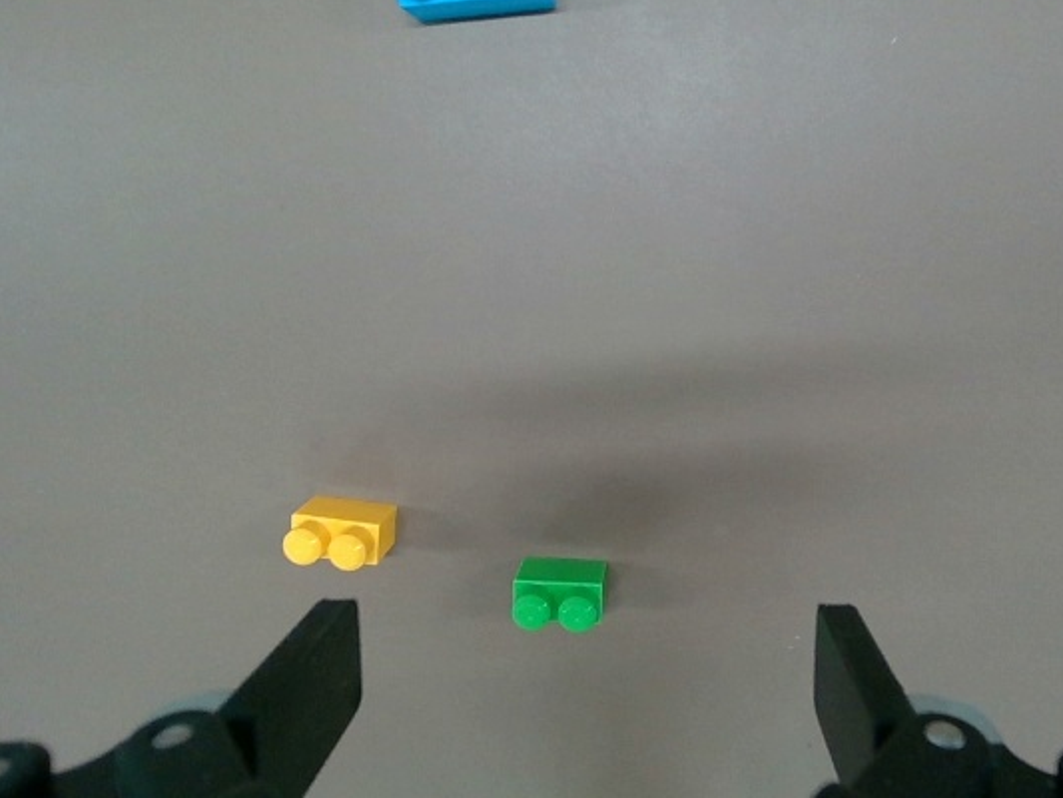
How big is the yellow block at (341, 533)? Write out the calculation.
Actual size ≈ 7.2 cm
Endpoints: (289, 527), (396, 540)
Size in pixels = √((396 - 289)² + (540 - 527)²) = 108 px
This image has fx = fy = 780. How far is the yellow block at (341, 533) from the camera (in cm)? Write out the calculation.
Depth = focal length × actual size / size in pixels = 780 × 7.2 / 108 = 52.0 cm
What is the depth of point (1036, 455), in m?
0.56
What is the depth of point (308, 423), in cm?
56.5
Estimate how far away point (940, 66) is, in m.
0.52
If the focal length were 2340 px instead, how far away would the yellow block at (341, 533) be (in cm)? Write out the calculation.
Depth = focal length × actual size / size in pixels = 2340 × 7.2 / 108 = 156.0 cm
